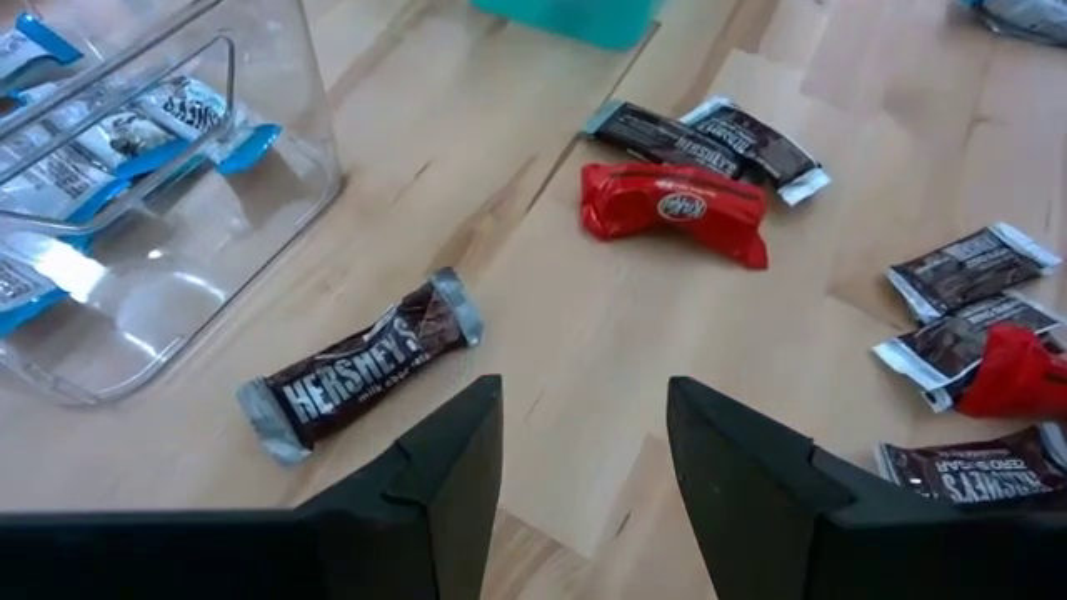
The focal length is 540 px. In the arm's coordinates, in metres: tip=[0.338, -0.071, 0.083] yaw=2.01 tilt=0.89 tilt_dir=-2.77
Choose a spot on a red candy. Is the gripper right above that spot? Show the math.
Red candy: at (642, 197)
Spot straight below the gripper: (548, 492)
Gap right in the picture ≈ 0.038 m
Gap up in the picture ≈ 0.116 m
Picture right, in the arm's axes = (cos(yaw), sin(yaw)) = (cos(2.01), sin(2.01)) = (-0.425, 0.905)
Picture up, in the arm's axes = (-sin(yaw), cos(yaw)) = (-0.905, -0.425)
Move = gap right × picture right + gap up × picture up = 0.038 × (-0.425, 0.905) + 0.116 × (-0.905, -0.425) = (-0.121, -0.015) m
Goal = tip + move = (0.338, -0.071) + (-0.121, -0.015) = (0.217, -0.086) m
Distance to move = √((-0.121)² + (-0.015)²) = 0.122 m
Lined up (within 0.02 m)? 0.122 ≥ 0.02, so no
